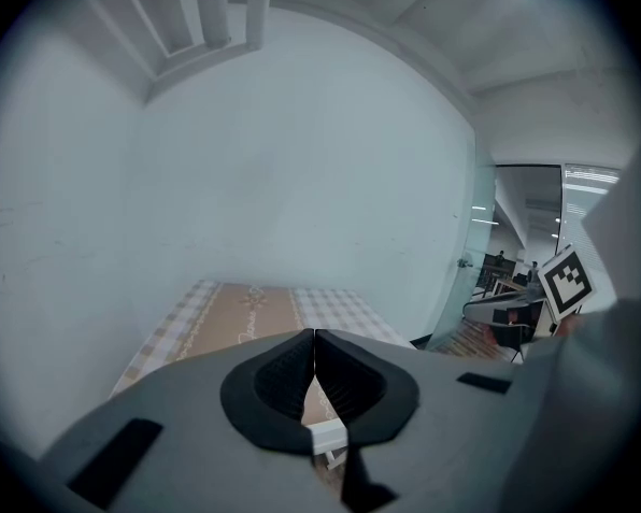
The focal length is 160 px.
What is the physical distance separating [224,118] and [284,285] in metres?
0.860

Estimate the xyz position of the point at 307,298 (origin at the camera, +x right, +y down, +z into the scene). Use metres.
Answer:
(-0.058, 0.183, 0.695)

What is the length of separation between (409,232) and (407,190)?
0.936 ft

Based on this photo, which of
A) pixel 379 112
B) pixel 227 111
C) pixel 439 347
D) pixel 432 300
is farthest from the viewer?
pixel 439 347

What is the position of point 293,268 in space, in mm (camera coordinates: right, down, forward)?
(-139, 61, 816)

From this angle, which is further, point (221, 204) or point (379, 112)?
point (379, 112)

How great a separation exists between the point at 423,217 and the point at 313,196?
2.763ft

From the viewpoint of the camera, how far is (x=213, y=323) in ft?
1.345

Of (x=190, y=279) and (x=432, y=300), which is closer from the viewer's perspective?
(x=190, y=279)

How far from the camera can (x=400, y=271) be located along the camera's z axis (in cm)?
110.1

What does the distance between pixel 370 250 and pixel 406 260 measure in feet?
1.147

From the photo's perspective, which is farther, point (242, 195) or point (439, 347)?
point (439, 347)

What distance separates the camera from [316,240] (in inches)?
32.52

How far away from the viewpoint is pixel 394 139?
0.826 m

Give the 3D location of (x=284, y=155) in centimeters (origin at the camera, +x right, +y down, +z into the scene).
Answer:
(-16.4, -46.8, 66.5)

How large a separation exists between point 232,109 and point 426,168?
124.6cm

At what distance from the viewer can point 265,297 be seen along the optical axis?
62.6cm

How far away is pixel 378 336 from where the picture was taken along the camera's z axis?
52.0 cm

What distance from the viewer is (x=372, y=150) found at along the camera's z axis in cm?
79.8

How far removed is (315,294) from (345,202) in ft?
1.619

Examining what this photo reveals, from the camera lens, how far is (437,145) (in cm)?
95.7

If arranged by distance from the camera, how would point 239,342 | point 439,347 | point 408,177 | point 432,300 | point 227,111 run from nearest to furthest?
1. point 239,342
2. point 227,111
3. point 408,177
4. point 432,300
5. point 439,347

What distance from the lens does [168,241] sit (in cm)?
58.2
